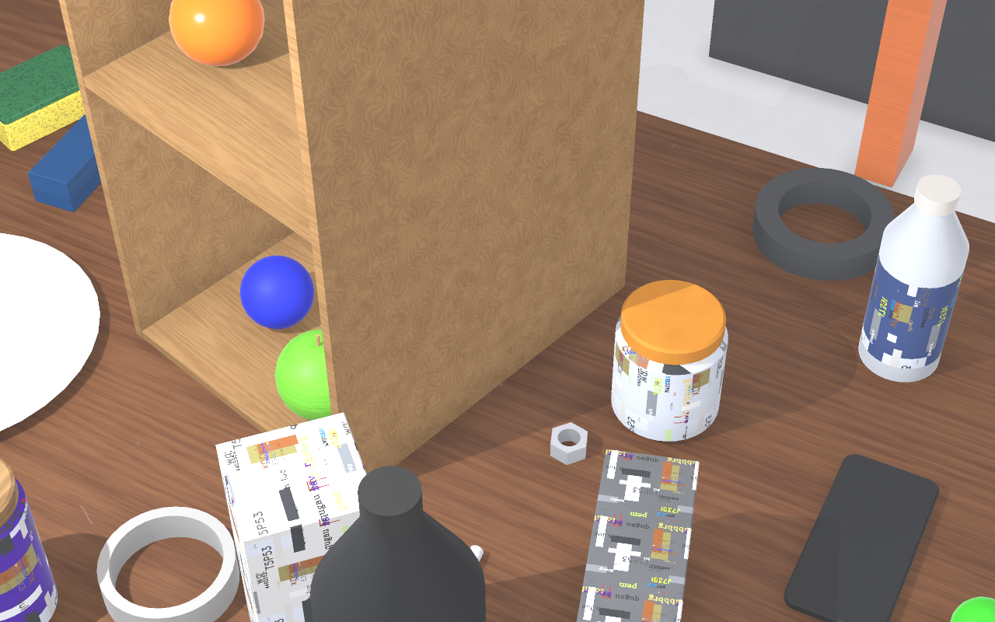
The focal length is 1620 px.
viewer distance to the jar seen at (669,360): 112.1 cm
nearer item, the surface at (281,525) vs the bottle seen at (916,284): The surface at (281,525)
camera depth of the surface at (463,532): 112.6 cm
nearer the camera, the surface at (304,284) or the surface at (471,150): The surface at (471,150)
farthest of the surface at (437,125) and the surface at (3,318): The surface at (3,318)
real distance the jar seen at (669,360) to the bottle seen at (916,284): 19.0 cm
the surface at (113,617) observed depth: 107.3 cm
